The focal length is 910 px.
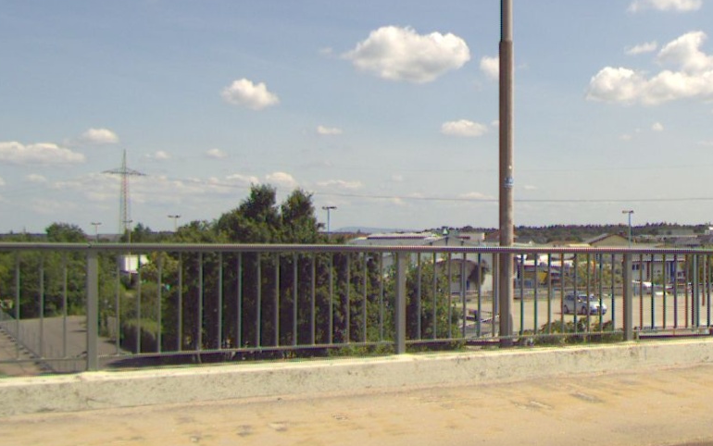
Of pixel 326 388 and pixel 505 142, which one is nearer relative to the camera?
pixel 326 388

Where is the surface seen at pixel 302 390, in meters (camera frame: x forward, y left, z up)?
(7.43, 0.41, -1.30)

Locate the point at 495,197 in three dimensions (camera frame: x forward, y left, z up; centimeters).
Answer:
(868, -136, 24)

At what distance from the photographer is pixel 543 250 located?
27.8 feet

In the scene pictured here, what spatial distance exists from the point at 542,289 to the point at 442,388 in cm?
166

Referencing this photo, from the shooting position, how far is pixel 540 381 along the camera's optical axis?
750 cm

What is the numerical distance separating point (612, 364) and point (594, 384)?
1.08 m

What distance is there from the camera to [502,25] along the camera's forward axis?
8.67 m

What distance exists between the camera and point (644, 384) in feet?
24.3

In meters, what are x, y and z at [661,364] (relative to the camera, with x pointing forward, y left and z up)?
(8.44, -2.94, -1.30)

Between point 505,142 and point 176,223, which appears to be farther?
point 176,223

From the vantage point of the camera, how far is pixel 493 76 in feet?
28.2

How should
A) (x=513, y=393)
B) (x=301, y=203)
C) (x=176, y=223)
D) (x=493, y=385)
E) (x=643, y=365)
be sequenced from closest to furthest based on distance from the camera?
(x=513, y=393) → (x=493, y=385) → (x=643, y=365) → (x=301, y=203) → (x=176, y=223)

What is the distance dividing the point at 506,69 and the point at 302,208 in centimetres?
4008

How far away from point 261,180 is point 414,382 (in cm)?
4240

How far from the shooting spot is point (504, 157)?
339 inches

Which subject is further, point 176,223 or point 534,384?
point 176,223

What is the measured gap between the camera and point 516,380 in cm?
769

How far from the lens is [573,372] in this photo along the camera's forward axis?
8.09m

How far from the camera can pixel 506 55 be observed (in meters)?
8.73

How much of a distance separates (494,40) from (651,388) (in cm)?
349

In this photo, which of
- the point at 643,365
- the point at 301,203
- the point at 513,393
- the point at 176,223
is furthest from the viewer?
the point at 176,223

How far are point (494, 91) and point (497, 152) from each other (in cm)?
56
